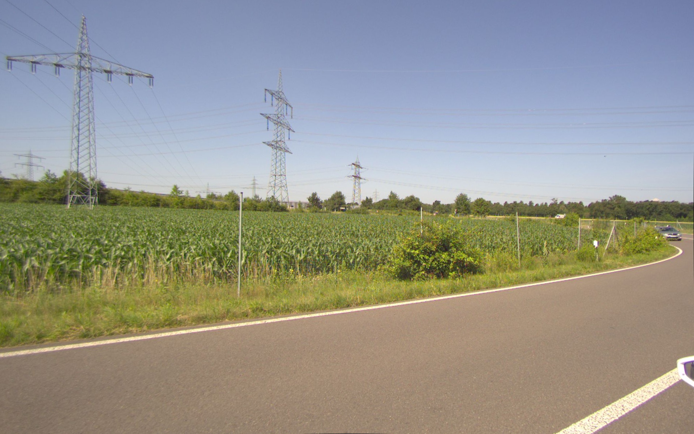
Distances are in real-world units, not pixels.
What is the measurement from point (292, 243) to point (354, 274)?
16.7 ft

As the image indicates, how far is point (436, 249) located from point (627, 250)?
15691mm

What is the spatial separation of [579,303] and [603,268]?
24.0 ft

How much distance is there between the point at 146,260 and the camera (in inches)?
393

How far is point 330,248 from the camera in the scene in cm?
1328

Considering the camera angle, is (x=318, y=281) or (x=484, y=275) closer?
(x=318, y=281)

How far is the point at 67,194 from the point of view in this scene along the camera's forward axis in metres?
77.4

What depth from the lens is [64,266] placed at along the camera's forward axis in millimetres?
9565

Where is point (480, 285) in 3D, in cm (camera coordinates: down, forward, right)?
(154, 860, 317)

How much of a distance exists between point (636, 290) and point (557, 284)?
5.18ft

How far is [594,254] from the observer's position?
50.3ft

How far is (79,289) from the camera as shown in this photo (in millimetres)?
7883

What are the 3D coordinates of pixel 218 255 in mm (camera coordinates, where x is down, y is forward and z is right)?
(1055, 10988, -4054)

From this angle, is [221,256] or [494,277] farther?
[221,256]

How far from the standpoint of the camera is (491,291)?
789 centimetres

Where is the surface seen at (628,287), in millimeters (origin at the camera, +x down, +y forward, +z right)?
(1589, 8628, 6762)

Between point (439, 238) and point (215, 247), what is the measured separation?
22.3ft

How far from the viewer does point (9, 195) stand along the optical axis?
74.2m

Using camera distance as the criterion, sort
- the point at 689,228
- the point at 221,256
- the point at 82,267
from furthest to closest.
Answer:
the point at 689,228 → the point at 221,256 → the point at 82,267

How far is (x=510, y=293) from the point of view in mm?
7702

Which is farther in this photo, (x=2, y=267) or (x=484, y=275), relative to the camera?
(x=484, y=275)

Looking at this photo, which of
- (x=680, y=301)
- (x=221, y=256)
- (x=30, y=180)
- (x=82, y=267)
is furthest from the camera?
(x=30, y=180)

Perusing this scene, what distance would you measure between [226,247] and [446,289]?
6.98 metres
